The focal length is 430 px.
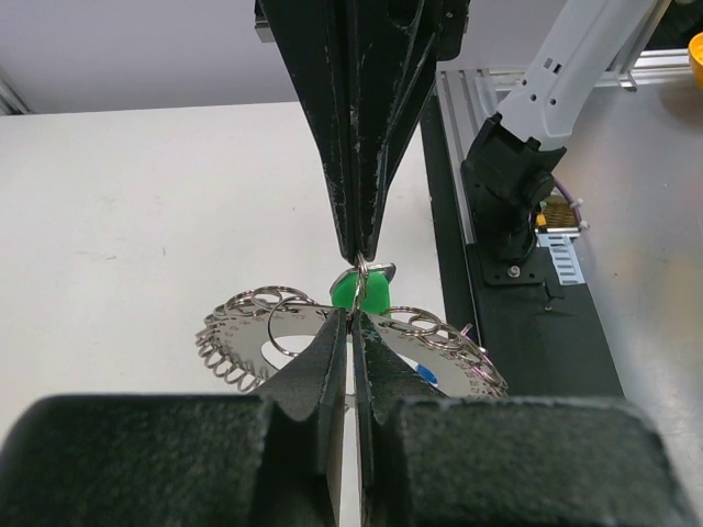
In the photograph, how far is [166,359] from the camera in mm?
474

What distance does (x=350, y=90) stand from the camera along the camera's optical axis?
4.93 inches

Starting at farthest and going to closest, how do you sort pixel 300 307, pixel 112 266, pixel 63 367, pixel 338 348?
pixel 112 266
pixel 63 367
pixel 300 307
pixel 338 348

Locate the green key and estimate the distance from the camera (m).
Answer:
(375, 294), 0.180 m

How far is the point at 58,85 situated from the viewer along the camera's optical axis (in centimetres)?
73.6

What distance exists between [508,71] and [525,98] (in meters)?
0.373

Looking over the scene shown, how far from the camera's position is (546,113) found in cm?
39.0

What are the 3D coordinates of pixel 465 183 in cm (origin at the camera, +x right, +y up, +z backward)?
(14.8, 11.5, -57.3)

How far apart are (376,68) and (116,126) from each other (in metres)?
0.709

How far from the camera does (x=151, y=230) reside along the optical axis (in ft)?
1.871

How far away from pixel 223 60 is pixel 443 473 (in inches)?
31.30

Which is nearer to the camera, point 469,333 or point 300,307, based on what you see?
point 300,307

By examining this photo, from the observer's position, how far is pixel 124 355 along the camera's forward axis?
47.9 centimetres

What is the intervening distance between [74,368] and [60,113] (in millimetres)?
477

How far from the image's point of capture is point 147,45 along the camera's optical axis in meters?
0.681

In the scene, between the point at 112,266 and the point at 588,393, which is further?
the point at 112,266

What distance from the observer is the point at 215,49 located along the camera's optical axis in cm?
68.9

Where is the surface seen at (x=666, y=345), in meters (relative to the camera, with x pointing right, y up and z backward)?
(0.334, -0.080, -0.456)
